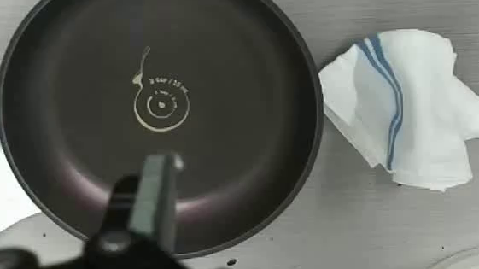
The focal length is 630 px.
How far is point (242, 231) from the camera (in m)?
0.662
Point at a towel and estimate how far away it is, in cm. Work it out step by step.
Pixel: (405, 110)
Opposite edges: (360, 152), (456, 77)
Size in pixels = √((456 - 360)² + (152 - 77)²) = 122 px
True size ≈ 12.4 cm
Depth = focal length · true size / size in pixels = 630 · 12.4 / 122 = 64.0 cm
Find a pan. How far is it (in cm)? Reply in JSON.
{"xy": [159, 61], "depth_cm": 63.9}
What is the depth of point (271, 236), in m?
0.715
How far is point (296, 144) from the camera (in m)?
0.653
